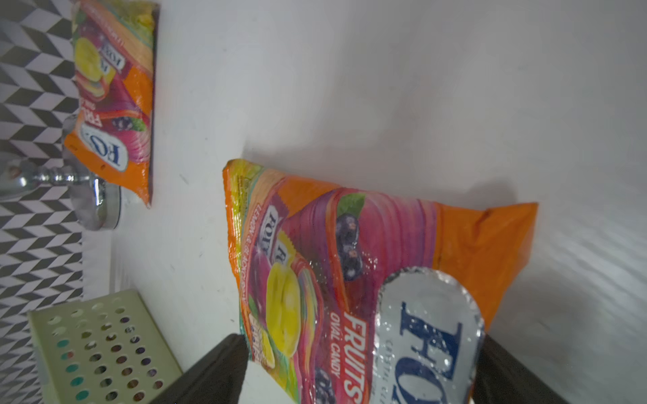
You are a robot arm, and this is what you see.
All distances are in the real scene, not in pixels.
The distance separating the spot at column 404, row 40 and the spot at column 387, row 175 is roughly 2 inches.
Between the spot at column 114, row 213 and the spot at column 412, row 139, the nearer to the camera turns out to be the spot at column 412, row 139.
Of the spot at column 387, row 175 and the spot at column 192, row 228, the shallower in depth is the spot at column 387, row 175.
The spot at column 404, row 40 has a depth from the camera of 4 inches.
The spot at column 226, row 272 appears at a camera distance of 7 inches.
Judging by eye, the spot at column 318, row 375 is 4 inches from the camera.
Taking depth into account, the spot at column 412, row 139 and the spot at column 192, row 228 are 8 inches apart.
